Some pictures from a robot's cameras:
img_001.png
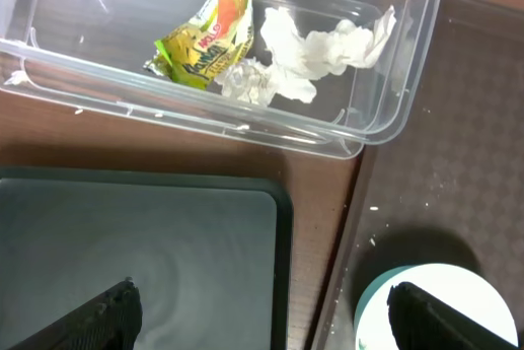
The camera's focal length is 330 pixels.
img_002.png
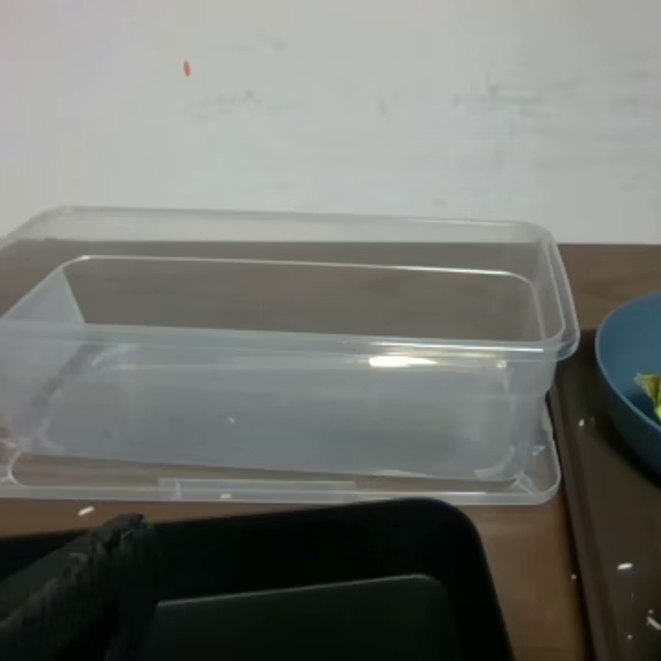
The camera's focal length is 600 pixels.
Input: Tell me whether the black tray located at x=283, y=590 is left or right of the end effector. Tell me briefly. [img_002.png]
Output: Left, judging by the image.
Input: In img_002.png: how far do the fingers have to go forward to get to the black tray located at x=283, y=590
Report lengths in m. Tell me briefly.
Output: Roughly 0.120 m ahead of the tips.
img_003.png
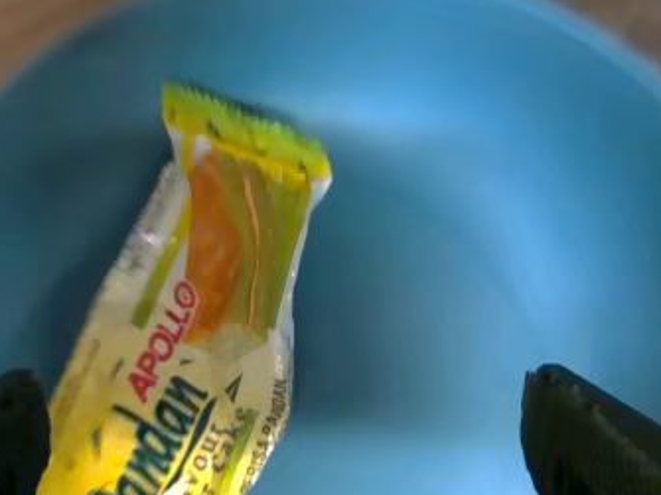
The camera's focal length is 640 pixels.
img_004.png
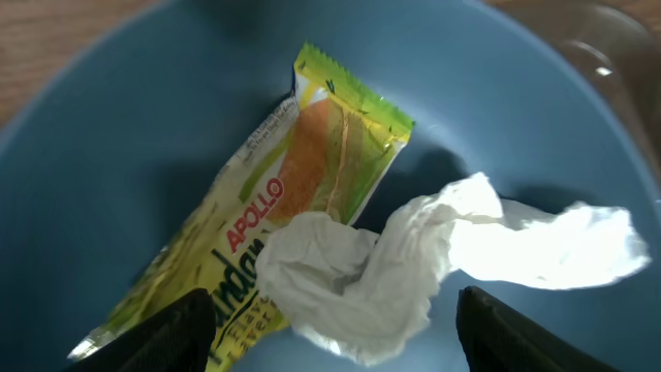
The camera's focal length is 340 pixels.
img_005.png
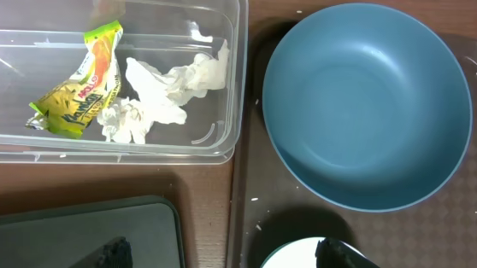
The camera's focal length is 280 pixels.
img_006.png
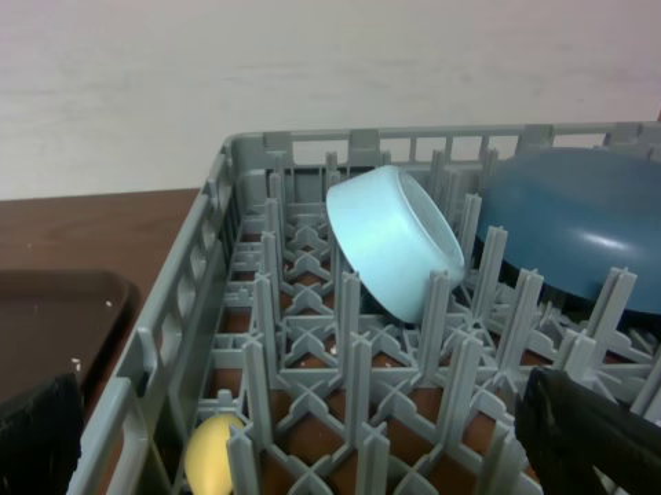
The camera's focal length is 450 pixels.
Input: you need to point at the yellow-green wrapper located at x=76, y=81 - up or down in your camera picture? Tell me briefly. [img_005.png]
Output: Go up.
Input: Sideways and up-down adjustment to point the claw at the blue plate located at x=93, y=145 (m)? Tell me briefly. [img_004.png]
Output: Approximately 0.072 m left and 0.039 m up.
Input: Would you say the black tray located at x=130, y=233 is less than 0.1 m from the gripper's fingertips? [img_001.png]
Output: No
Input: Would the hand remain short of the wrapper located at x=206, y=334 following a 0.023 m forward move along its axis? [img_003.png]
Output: Yes
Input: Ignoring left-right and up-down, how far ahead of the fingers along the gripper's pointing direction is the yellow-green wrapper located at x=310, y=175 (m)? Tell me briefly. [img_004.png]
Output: About 0.045 m.
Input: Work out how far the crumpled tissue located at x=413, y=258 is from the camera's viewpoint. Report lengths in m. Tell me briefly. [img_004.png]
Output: 0.116 m from the camera.
